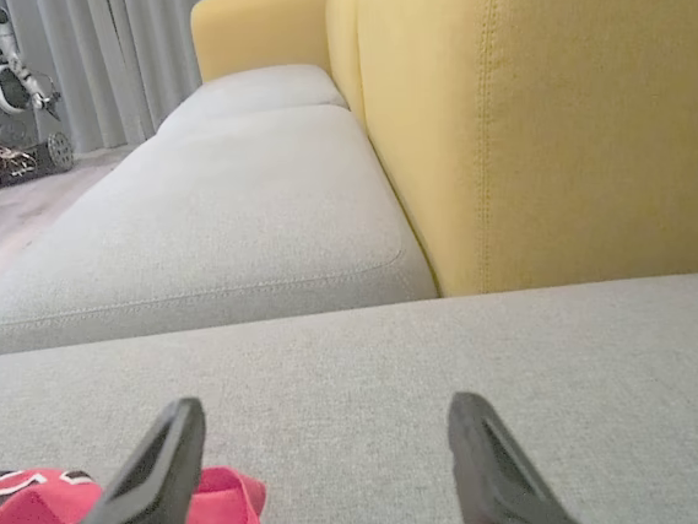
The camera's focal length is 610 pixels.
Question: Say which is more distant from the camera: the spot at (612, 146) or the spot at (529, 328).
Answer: The spot at (612, 146).

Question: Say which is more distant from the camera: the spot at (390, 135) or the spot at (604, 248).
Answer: The spot at (390, 135).

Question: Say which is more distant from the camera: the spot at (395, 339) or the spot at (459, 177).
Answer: The spot at (459, 177).

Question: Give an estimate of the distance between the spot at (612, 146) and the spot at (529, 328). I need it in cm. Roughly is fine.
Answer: About 23 centimetres.

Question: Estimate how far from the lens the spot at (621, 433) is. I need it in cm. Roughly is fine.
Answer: About 30 centimetres.

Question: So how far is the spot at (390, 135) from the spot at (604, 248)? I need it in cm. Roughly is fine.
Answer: About 49 centimetres.

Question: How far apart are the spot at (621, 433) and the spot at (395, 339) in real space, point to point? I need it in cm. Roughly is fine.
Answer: About 16 centimetres.

